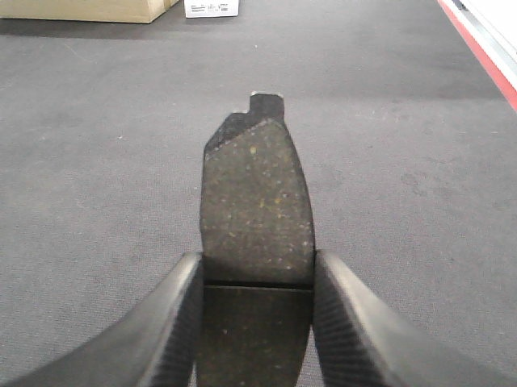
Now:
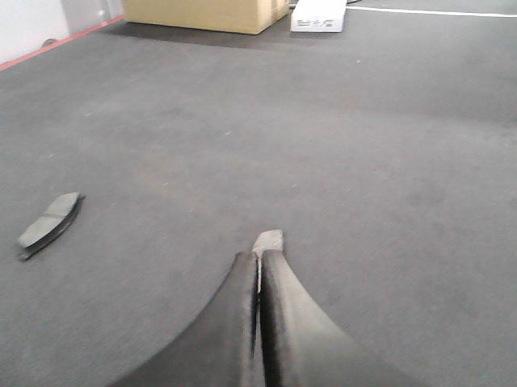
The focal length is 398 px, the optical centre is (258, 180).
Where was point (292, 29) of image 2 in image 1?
[186, 15]
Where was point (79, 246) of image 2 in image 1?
out of view
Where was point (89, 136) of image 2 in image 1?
out of view
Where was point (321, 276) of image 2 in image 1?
hidden
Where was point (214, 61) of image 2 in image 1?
[102, 56]
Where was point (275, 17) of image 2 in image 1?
[167, 3]
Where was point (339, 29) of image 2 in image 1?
[235, 12]
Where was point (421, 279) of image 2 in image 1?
hidden
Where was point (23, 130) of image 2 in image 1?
out of view
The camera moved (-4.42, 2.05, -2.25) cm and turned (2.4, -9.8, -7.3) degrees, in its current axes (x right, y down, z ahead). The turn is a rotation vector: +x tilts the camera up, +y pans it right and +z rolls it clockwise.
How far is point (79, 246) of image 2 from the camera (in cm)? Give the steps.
Same point in image 1: out of view, so can't triangulate
Depth by eye ≈ 46.9 cm
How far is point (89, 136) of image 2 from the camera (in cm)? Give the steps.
Same point in image 1: out of view, so can't triangulate
Depth by eye ≈ 67.5 cm
